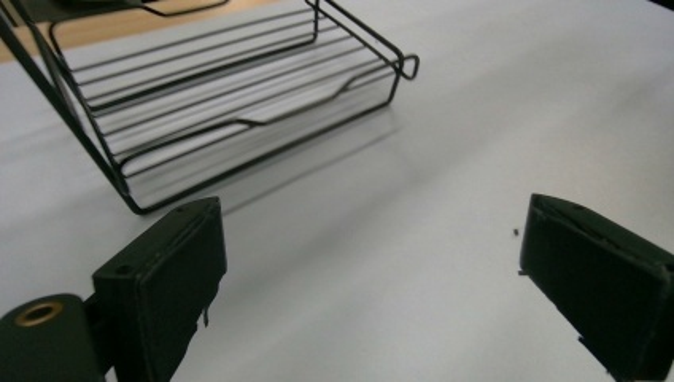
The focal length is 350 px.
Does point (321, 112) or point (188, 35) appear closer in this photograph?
point (321, 112)

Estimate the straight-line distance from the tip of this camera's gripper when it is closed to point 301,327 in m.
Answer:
0.09

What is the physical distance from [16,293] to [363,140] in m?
0.21

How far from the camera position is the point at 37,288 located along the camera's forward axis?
169mm

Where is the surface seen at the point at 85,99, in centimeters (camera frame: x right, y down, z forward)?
(-18.6, -6.8, 25.2)

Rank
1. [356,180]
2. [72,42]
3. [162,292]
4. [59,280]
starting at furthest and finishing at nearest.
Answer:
[72,42] → [356,180] → [59,280] → [162,292]

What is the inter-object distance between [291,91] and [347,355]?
0.20m

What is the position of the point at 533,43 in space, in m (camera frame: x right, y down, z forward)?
(0.208, -0.156, 0.363)

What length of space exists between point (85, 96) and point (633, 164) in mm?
417

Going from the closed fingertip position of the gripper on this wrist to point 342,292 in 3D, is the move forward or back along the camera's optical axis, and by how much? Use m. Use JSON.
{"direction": "forward", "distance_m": 0.068}

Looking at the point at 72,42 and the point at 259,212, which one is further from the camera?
the point at 72,42

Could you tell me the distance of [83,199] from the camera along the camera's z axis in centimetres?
20.2

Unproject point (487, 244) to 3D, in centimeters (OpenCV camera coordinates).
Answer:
(9.0, 3.2, 20.7)

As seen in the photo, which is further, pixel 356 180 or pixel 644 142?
pixel 644 142

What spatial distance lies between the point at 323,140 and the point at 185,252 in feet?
0.60

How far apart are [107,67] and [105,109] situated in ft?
0.18

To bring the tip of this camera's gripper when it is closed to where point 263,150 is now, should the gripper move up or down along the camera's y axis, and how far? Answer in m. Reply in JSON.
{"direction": "up", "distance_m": 0.036}

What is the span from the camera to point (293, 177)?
0.740 feet

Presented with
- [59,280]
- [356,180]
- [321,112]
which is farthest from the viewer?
[321,112]

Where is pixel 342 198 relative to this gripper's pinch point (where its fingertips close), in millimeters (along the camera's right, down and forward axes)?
(-6, -3, 106)

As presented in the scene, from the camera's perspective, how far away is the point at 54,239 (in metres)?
0.18

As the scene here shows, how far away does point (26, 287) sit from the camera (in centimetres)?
16.9

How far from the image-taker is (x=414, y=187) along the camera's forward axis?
22.9 cm

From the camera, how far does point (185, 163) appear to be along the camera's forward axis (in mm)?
225

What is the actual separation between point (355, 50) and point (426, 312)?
0.24 metres

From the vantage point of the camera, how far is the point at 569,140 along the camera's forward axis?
10.72 inches

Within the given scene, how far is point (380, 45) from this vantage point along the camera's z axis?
1.095 feet
